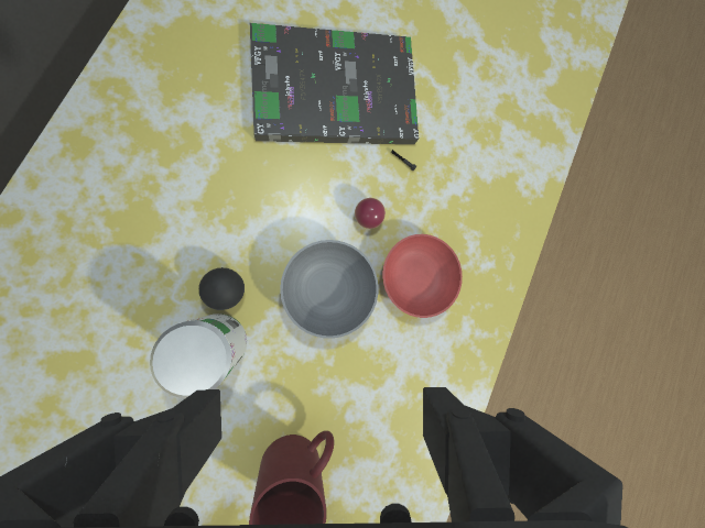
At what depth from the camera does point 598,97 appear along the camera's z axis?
150.1 cm

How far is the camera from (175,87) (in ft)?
1.412

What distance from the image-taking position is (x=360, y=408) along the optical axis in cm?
43.6

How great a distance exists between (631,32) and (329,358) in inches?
87.66

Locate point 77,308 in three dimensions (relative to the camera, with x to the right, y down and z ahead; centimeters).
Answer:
(-33.6, 5.5, 38.7)

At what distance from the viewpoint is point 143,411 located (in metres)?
0.390

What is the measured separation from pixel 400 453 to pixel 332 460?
0.096 metres

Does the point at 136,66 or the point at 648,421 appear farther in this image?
the point at 648,421

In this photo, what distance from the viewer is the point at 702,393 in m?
1.456

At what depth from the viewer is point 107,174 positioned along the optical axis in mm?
406

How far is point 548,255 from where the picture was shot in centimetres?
137.6

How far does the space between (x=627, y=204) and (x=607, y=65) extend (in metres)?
0.684

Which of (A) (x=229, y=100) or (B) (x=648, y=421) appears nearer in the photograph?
(A) (x=229, y=100)

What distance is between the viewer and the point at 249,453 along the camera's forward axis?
0.407m

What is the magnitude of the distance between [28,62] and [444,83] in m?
0.604

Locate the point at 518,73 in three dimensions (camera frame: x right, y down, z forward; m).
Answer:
(0.278, -0.321, 0.531)

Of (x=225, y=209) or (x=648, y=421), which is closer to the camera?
(x=225, y=209)
